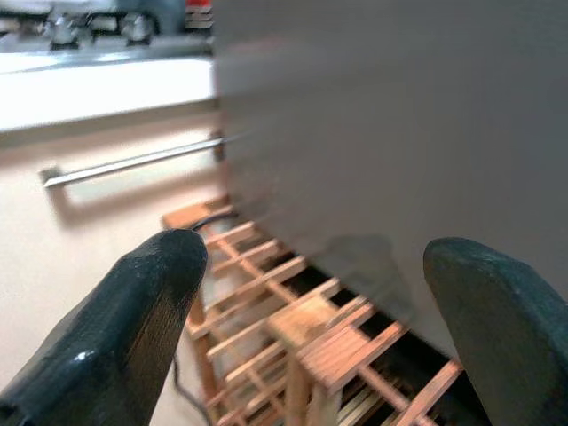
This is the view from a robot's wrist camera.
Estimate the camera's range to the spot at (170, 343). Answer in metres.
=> approx. 0.078 metres
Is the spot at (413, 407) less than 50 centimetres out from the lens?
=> yep
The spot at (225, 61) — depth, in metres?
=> approx. 0.343 metres
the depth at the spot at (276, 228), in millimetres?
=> approx. 385 millimetres
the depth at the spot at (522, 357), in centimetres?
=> approx. 6.4 centimetres
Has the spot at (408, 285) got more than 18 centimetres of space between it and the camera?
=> yep
